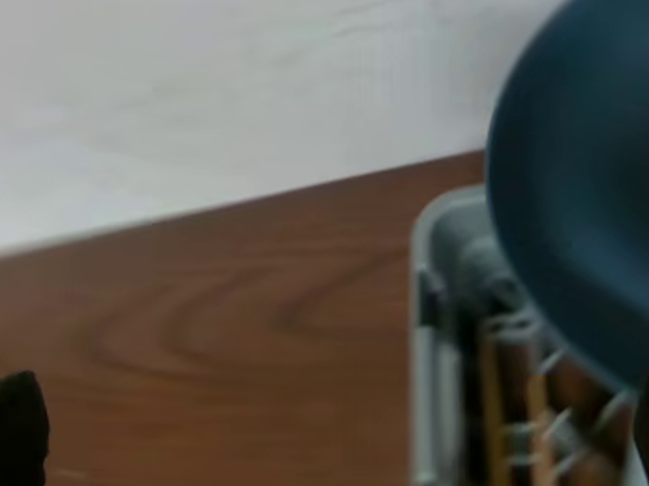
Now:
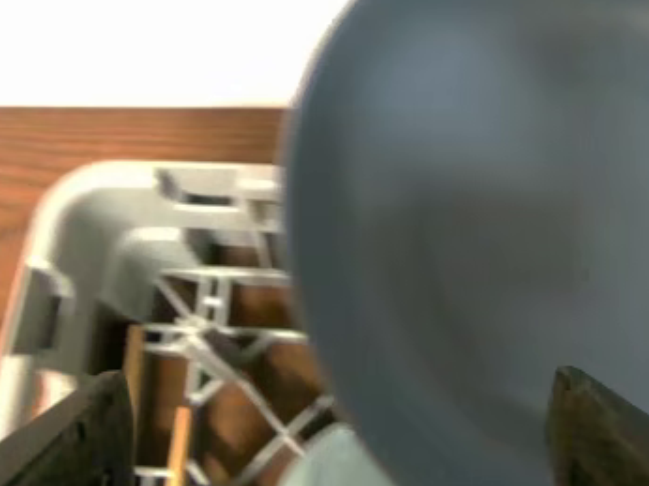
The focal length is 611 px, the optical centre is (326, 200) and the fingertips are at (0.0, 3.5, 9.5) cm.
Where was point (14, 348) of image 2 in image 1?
[421, 321]
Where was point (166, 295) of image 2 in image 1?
[496, 295]
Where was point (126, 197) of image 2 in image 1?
[467, 214]
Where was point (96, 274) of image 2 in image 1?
[453, 277]
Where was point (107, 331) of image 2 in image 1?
[464, 321]
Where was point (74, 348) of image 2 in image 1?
[451, 329]
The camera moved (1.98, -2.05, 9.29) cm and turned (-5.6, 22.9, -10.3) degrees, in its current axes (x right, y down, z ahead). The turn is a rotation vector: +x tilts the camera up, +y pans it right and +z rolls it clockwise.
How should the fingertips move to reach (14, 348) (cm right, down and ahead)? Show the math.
In image 1: (421, 321)
Lens distortion: small
Corrected for the turn = (421, 321) rotated by (5.6, -22.9, 10.3) degrees = (156, 254)
Disparity in x = 156 - 14 = 142 px
Pixels from centre = 156 - 326 = -170 px
Depth = (focal length × move right - pixels from centre × move ahead) / disparity = (611 × 1.98 - (-170) × 9.29) / 142 = (1209.78 - (-1579.3)) / 142 = 2789.08 / 142 = 19.6 cm
Right of the camera = (x - centre x) × depth / focal length = (14 - 326) × 19.6 / 611 = -10.0 cm
Down from the camera = (y - centre y) × depth / focal length = (348 - 200) × 19.6 / 611 = 4.7 cm
Offset = (right, down, depth) - fingertips = (-10.0, 4.7, 19.6) - (0.0, 3.5, 9.5) = (-10.0, 1.2, 10.1) cm
Would closing now pinch that exact spot? no
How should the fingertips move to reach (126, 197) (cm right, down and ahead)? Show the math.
In image 1: (467, 214)
Lens distortion: small
Corrected for the turn = (467, 214) rotated by (5.6, -22.9, 10.3) degrees = (221, 157)
Disparity in x = 221 - 126 = 95 px
Pixels from centre = 221 - 326 = -105 px
Depth = (focal length × move right - pixels from centre × move ahead) / disparity = (611 × 1.98 - (-105) × 9.29) / 95 = (1209.78 - (-975.45)) / 95 = 2185.23 / 95 = 23.0 cm
Right of the camera = (x - centre x) × depth / focal length = (126 - 326) × 23.0 / 611 = -7.5 cm
Down from the camera = (y - centre y) × depth / focal length = (197 - 200) × 23.0 / 611 = -0.1 cm
Offset = (right, down, depth) - fingertips = (-7.5, -0.1, 23.0) - (0.0, 3.5, 9.5) = (-7.5, -3.6, 13.5) cm
Would closing now pinch that exact spot? no
